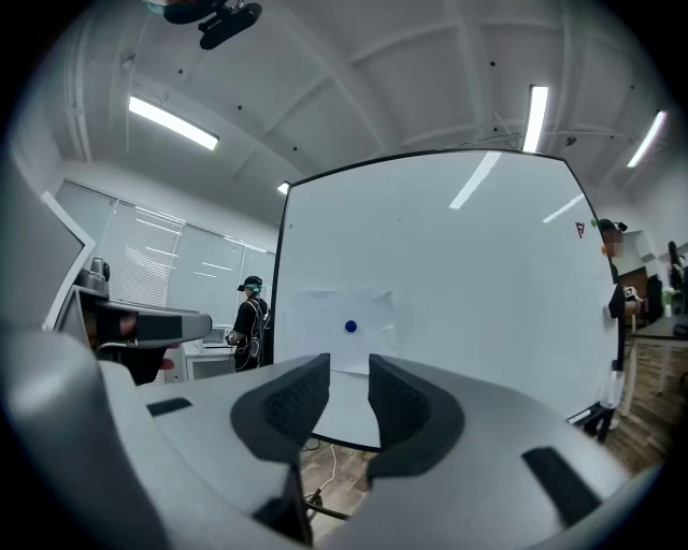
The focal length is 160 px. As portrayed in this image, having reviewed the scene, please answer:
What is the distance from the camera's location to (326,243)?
509 millimetres

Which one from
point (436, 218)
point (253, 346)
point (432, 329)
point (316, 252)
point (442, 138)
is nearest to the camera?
point (432, 329)

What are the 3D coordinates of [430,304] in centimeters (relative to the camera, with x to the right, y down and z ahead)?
(20.5, 7.4, 36.1)

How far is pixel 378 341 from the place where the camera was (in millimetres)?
375

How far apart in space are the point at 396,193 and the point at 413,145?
2926 mm

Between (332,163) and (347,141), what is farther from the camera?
(332,163)

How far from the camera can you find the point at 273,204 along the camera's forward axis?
11.174 feet

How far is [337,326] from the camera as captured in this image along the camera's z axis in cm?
42.0

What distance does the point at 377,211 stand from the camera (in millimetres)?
473

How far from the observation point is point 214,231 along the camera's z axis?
2323 millimetres

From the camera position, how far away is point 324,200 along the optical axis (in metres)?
0.561

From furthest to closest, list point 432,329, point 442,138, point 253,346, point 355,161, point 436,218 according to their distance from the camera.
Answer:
point 355,161, point 442,138, point 253,346, point 436,218, point 432,329

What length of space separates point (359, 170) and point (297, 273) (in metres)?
0.440

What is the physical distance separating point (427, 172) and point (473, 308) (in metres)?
0.436

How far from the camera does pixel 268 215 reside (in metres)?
3.402

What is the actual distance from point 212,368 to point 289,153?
3617 millimetres

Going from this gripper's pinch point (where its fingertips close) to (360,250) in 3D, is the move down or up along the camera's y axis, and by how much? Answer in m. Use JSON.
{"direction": "up", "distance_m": 0.120}

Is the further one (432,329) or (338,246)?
(338,246)

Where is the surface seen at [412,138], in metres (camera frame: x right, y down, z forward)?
(1.142, -2.321, 2.169)

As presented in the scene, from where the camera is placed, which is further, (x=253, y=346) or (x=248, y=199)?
(x=248, y=199)

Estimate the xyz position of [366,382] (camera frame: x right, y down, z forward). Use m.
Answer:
(0.052, 0.272, 0.358)

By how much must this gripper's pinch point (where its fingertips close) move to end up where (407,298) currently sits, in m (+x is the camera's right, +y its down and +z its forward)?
(0.162, 0.007, 0.278)

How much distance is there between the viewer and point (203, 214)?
85.93 inches

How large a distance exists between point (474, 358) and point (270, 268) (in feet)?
11.805

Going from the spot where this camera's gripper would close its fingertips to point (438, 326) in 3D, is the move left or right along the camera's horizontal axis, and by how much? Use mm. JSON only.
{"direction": "right", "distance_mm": 226}

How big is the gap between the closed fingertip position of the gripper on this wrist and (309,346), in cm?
37.0

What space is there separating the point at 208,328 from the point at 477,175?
2.354 feet
